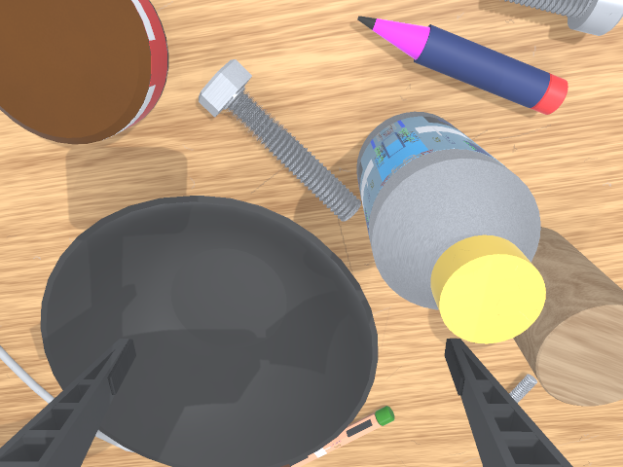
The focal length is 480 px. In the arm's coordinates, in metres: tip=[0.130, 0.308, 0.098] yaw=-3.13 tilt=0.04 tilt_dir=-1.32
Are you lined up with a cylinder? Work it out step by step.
Cylinder: pixel (575, 327)
Where the gripper would land: (301, 239)
Error right in the picture ≈ 0.119 m
Error up in the picture ≈ -0.015 m
Picture right, in the arm's axes = (cos(yaw), sin(yaw)) = (cos(-3.13), sin(-3.13)) = (-1.000, -0.012)
Picture up, in the arm's axes = (-sin(yaw), cos(yaw)) = (0.012, -1.000)
Move = error right × picture right + error up × picture up = 0.119 × (-1.000, -0.012) + (-0.015) × (0.012, -1.000) = (-0.119, 0.014) m
Goal = tip + move = (0.130, 0.308) + (-0.119, 0.014) = (0.011, 0.322) m
Length of the move = √((-0.119)² + 0.014²) = 0.120 m
Lined up (within 0.02 m)? 0.120 ≥ 0.02, so no
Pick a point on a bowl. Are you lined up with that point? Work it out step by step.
Bowl: pixel (213, 331)
Where the gripper would land: (301, 239)
Error right in the picture ≈ -0.061 m
Error up in the picture ≈ -0.076 m
Picture right, in the arm's axes = (cos(yaw), sin(yaw)) = (cos(-3.13), sin(-3.13)) = (-1.000, -0.012)
Picture up, in the arm's axes = (-sin(yaw), cos(yaw)) = (0.012, -1.000)
Move = error right × picture right + error up × picture up = -0.061 × (-1.000, -0.012) + (-0.076) × (0.012, -1.000) = (0.060, 0.077) m
Goal = tip + move = (0.130, 0.308) + (0.060, 0.077) = (0.190, 0.385) m
Length of the move = √(0.060² + 0.077²) = 0.098 m
Lined up (within 0.02 m)? 0.098 ≥ 0.02, so no
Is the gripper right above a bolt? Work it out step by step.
Bolt: pixel (279, 140)
Where the gripper would land: (301, 239)
Error right in the picture ≈ -0.010 m
Error up in the picture ≈ 0.051 m
Picture right, in the arm's axes = (cos(yaw), sin(yaw)) = (cos(-3.13), sin(-3.13)) = (-1.000, -0.012)
Picture up, in the arm's axes = (-sin(yaw), cos(yaw)) = (0.012, -1.000)
Move = error right × picture right + error up × picture up = -0.010 × (-1.000, -0.012) + 0.051 × (0.012, -1.000) = (0.011, -0.051) m
Goal = tip + move = (0.130, 0.308) + (0.011, -0.051) = (0.141, 0.257) m
Length of the move = √(0.011² + (-0.051)²) = 0.052 m
Lined up (within 0.02 m)? 0.052 ≥ 0.02, so no
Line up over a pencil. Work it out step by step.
Pencil: pixel (351, 433)
Where the gripper would land: (301, 239)
Error right in the picture ≈ 0.030 m
Error up in the picture ≈ -0.158 m
Picture right, in the arm's axes = (cos(yaw), sin(yaw)) = (cos(-3.13), sin(-3.13)) = (-1.000, -0.012)
Picture up, in the arm's axes = (-sin(yaw), cos(yaw)) = (0.012, -1.000)
Move = error right × picture right + error up × picture up = 0.030 × (-1.000, -0.012) + (-0.158) × (0.012, -1.000) = (-0.032, 0.158) m
Goal = tip + move = (0.130, 0.308) + (-0.032, 0.158) = (0.098, 0.466) m
Length of the move = √((-0.032)² + 0.158²) = 0.161 m
Lined up before moving (within 0.02 m)? 0.161 ≥ 0.02, so no
